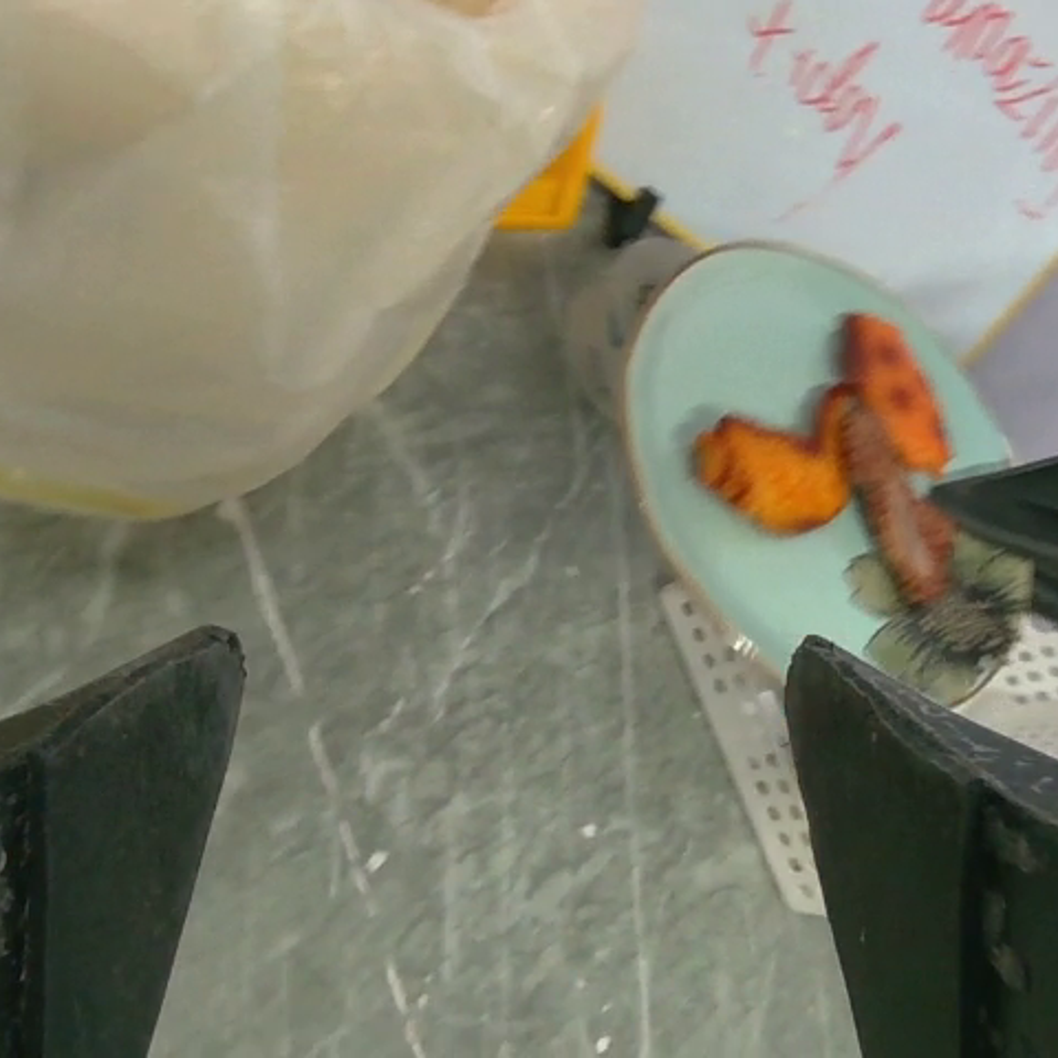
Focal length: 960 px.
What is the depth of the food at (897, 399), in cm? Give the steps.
True span ≈ 7.4 cm
Endpoints: (851, 316), (938, 472)
Span in pixels = √((938 - 851)² + (472 - 316)²) = 179 px
Depth = focal length × true span / span in pixels = 960 × 7.4 / 179 = 39.7 cm
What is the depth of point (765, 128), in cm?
57.0
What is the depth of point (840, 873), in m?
0.120
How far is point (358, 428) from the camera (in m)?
0.454
